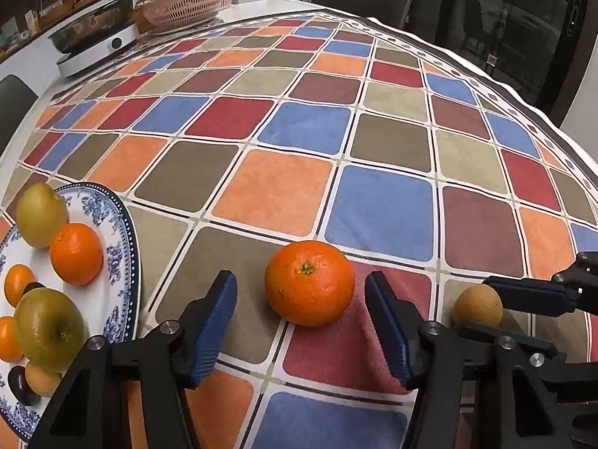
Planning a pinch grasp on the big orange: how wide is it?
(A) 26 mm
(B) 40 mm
B
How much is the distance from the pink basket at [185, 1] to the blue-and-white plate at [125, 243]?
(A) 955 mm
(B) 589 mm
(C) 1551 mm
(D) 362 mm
B
